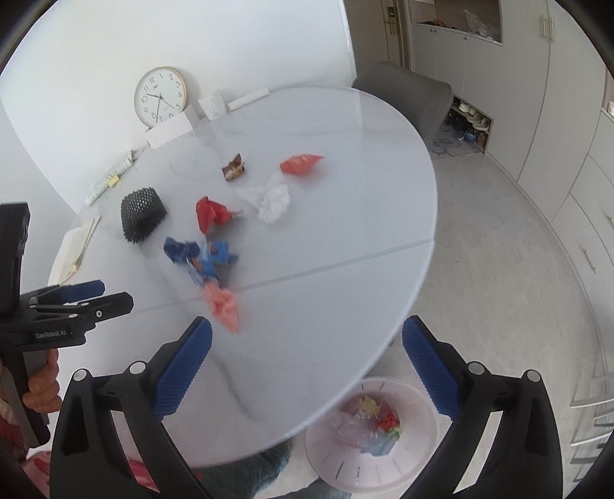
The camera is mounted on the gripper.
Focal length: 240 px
**What distance is the pink bin at [326, 449] from the camera at (cm)? Tell me briefly.**
About 38cm from the camera.

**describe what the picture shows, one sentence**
A wide-angle view from above a gripper shows a white table with colourful crumpled scraps, a clock by the wall, and a bin with some rubbish in it on the floor beside the table.

**How far back from the lens is the spot at [445, 175] (cm)? Tell me briefly.**
The spot at [445, 175] sits about 131cm away.

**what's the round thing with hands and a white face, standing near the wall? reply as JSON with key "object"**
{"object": "clock"}

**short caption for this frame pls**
Crumpled wrappers on a white table

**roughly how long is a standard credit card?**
A standard credit card is about 8.6 cm long.

